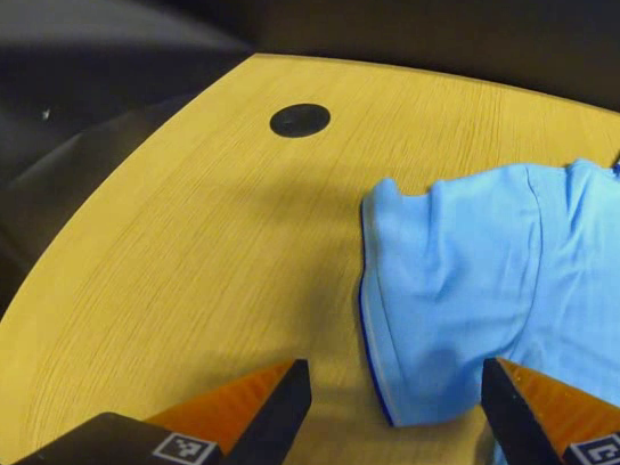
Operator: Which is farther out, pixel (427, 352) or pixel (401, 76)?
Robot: pixel (401, 76)
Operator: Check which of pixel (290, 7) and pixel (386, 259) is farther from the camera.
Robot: pixel (290, 7)
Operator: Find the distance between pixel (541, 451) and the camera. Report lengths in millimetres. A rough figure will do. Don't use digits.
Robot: sixty-seven millimetres
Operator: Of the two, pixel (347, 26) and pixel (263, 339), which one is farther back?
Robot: pixel (347, 26)
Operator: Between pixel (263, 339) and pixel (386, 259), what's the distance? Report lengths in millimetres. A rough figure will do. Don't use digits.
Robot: eighty-three millimetres
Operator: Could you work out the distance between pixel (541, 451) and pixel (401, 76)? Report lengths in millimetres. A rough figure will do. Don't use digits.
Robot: three hundred sixty-four millimetres
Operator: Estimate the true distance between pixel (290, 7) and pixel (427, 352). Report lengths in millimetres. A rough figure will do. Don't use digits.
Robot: three hundred fifty-one millimetres
